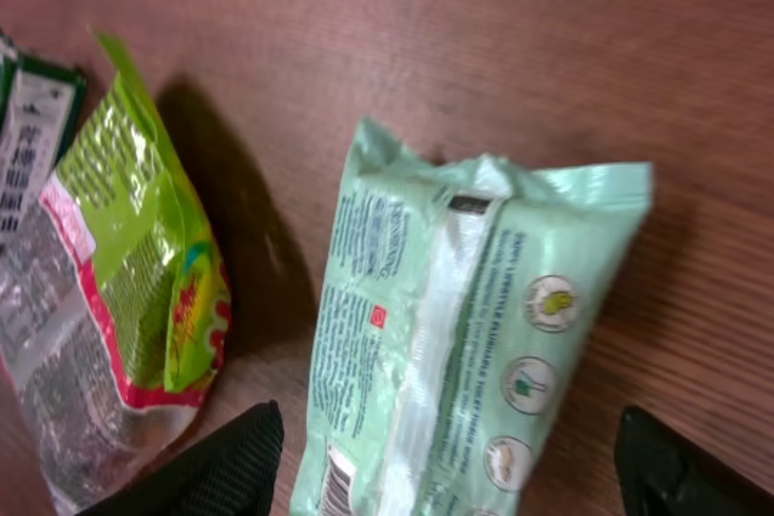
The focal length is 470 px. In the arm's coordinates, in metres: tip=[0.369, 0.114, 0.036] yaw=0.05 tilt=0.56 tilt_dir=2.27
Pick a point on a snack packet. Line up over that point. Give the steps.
Snack packet: at (40, 88)
Where the gripper would land: (505, 375)
Offset right in the picture ≈ -0.209 m
Offset up in the picture ≈ 0.109 m
Picture right, in the arm's axes = (cos(yaw), sin(yaw)) = (cos(0.05), sin(0.05)) = (0.999, 0.050)
Picture up, in the arm's axes = (-sin(yaw), cos(yaw)) = (-0.050, 0.999)
Move = offset right * picture right + offset up * picture up = -0.209 * (0.999, 0.050) + 0.109 * (-0.050, 0.999) = (-0.214, 0.098) m
New position = tip + move = (0.369, 0.114) + (-0.214, 0.098) = (0.155, 0.212) m
Length of the move = sqrt((-0.214)^2 + 0.098^2) = 0.235 m
Already lined up (within 0.02 m)? 0.235 >= 0.02, so no
